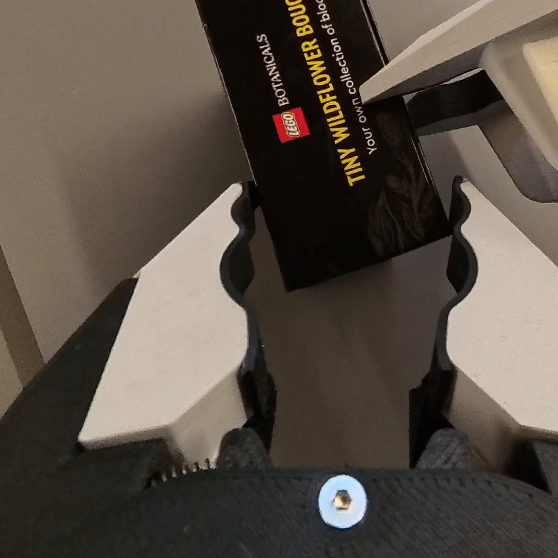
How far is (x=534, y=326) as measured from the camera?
0.237ft

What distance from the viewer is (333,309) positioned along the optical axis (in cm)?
23.8

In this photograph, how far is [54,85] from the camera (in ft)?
0.853

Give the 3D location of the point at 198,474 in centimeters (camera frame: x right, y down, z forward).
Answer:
(-0.9, 2.5, 6.0)

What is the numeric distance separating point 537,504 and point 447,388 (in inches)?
0.92

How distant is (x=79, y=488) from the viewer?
66mm

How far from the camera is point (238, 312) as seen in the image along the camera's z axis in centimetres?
8.6

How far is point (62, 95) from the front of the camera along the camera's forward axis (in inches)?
10.21

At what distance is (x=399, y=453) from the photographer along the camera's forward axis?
233mm

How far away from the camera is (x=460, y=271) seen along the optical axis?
0.318 ft

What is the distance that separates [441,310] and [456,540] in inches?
7.67

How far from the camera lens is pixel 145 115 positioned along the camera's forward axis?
9.95 inches

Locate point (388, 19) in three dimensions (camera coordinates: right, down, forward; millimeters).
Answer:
(70, -167, 232)

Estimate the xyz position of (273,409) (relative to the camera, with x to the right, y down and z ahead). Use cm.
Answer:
(0.0, 6.9, 23.9)
